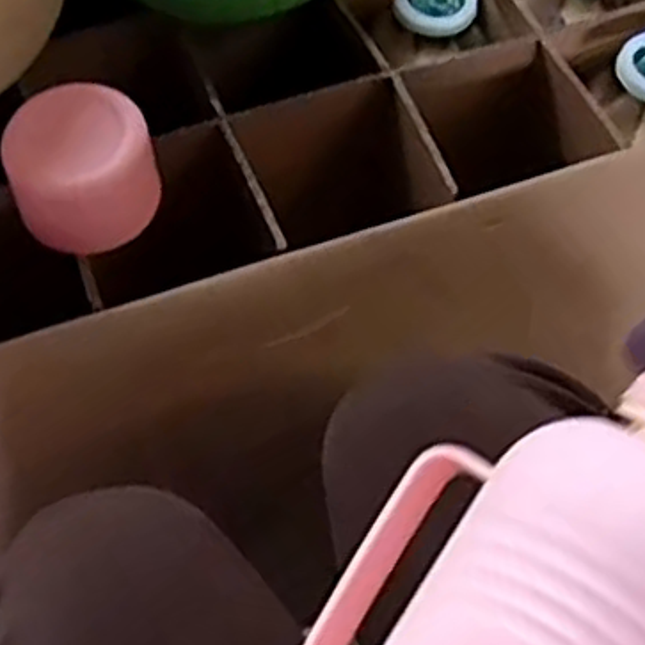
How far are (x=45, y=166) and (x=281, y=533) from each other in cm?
25.4

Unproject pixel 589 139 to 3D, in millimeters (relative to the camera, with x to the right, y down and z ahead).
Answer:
(168, -116, 654)

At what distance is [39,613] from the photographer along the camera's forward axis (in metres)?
0.44

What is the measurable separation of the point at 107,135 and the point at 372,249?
166mm

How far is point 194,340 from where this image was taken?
1.927 feet

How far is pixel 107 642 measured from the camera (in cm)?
44.3

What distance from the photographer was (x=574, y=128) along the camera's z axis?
0.67 meters

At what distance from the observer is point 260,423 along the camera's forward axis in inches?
23.66

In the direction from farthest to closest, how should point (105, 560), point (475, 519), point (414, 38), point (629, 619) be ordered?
point (414, 38) > point (105, 560) > point (475, 519) > point (629, 619)

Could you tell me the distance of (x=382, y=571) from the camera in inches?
14.24

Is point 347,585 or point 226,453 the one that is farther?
point 226,453

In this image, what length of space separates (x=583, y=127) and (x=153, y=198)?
0.28 metres

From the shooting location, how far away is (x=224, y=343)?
591 mm

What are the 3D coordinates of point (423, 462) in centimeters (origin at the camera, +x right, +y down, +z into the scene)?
(3.5, 4.9, 36.1)

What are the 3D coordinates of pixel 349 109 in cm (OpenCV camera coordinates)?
(1.7, -14.0, 66.5)

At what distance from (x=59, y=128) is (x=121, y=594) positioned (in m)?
0.26

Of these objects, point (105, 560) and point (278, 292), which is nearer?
point (105, 560)

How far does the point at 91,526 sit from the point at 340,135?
322mm

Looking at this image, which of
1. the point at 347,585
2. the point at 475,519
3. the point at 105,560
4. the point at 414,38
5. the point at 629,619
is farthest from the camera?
the point at 414,38

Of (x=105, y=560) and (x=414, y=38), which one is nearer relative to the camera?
(x=105, y=560)

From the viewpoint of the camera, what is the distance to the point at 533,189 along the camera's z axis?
60.7 centimetres

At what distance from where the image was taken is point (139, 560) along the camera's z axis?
1.510 ft

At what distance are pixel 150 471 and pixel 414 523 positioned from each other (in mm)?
267
